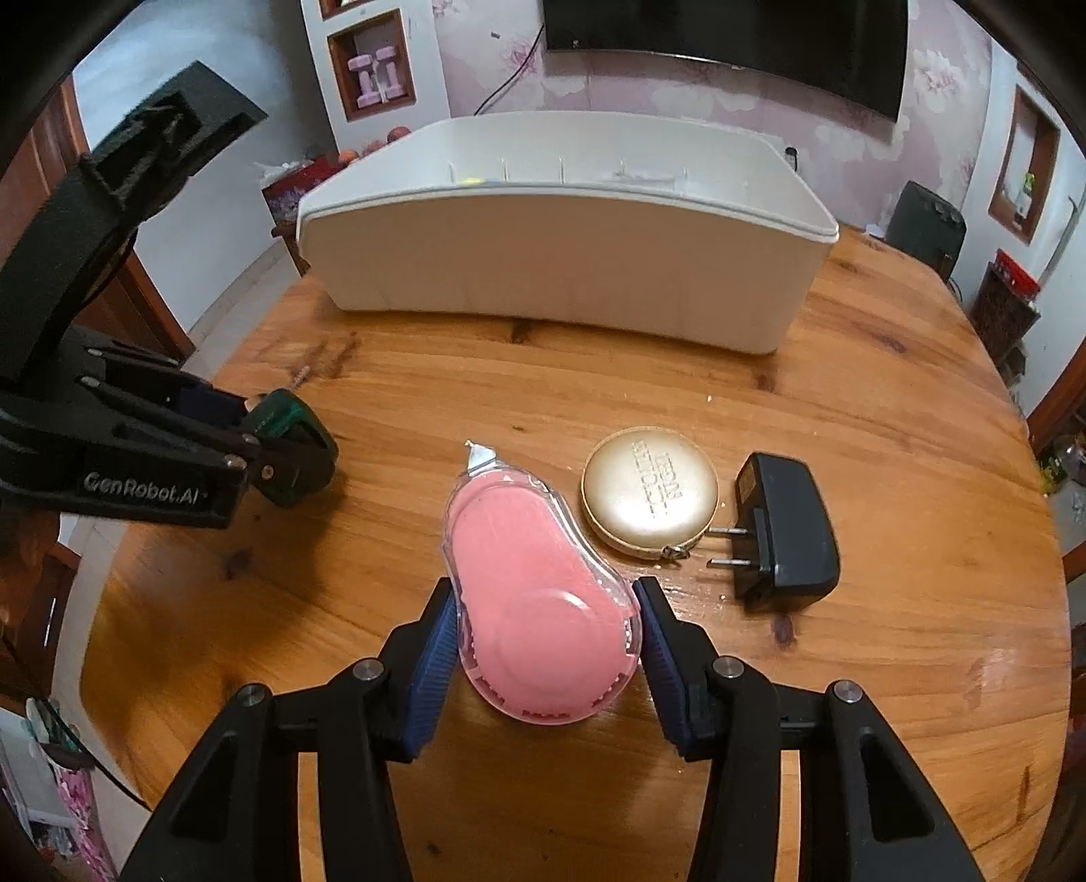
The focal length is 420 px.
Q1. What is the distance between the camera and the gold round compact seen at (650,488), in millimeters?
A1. I'd say 143 mm.

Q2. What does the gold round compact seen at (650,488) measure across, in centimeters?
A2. My estimate is 5.0 cm.

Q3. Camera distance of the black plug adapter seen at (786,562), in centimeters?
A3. The black plug adapter seen at (786,562) sits about 11.7 cm away.

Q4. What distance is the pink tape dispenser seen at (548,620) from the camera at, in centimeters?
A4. About 9.8 cm from the camera.

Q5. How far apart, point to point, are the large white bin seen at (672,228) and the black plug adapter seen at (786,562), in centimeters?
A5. Estimated: 13.6 cm.

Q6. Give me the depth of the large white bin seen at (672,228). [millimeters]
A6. Approximately 146 mm.

